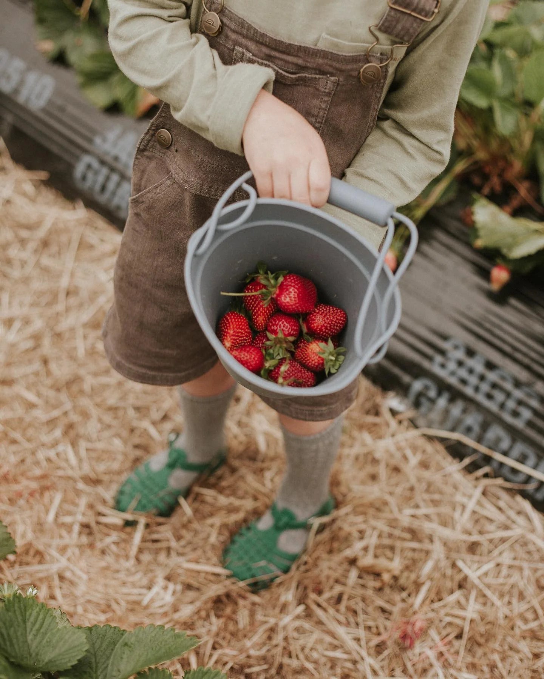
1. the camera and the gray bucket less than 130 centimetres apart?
yes
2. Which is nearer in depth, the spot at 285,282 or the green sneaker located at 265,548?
spot at 285,282
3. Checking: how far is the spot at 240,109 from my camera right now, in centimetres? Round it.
67
